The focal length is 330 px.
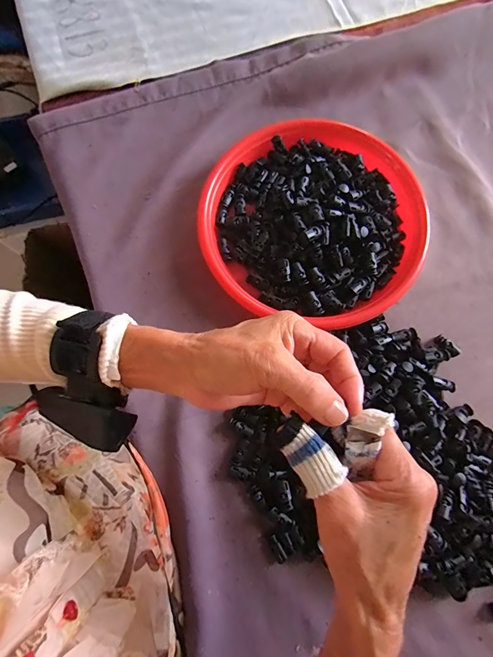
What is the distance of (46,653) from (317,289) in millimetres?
345

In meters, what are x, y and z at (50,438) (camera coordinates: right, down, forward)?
(-0.186, 0.105, 0.318)

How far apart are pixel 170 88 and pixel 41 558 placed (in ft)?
1.719

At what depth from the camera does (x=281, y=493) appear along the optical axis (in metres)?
0.328

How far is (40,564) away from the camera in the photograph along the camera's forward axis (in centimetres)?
19.9

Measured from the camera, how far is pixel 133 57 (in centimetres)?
46.5

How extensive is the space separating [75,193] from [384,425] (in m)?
0.434

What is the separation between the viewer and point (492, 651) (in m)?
0.312

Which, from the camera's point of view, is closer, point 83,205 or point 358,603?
point 358,603

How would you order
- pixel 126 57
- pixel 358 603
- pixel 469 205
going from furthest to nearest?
pixel 126 57
pixel 469 205
pixel 358 603

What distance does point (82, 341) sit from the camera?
226 mm

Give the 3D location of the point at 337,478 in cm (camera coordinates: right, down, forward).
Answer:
(5.0, 8.2, 18.3)

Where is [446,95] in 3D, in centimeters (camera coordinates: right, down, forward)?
(26.0, -30.3, 43.5)

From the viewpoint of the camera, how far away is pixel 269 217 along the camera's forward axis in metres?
0.394

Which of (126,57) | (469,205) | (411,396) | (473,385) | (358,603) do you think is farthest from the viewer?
(126,57)

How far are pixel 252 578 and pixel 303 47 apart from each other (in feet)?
2.089

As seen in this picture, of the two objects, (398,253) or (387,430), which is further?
(398,253)

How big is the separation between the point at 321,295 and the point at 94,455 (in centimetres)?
28.5

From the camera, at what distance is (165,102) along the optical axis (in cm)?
44.6

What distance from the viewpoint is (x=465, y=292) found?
0.388 m

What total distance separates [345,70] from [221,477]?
510 millimetres

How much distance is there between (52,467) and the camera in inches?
11.57
